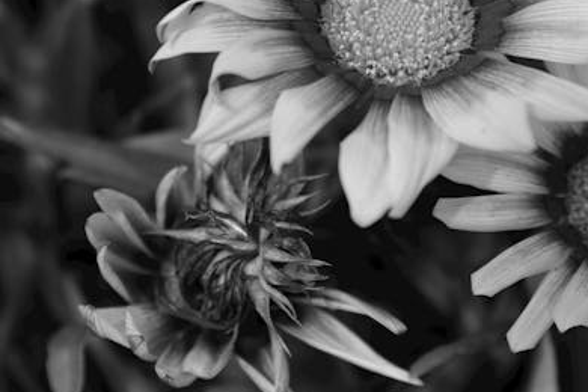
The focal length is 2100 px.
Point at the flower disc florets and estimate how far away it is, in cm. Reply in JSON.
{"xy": [397, 17], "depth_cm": 31.5}
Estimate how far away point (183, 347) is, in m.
0.314
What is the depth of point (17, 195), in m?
0.451
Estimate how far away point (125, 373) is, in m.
0.392
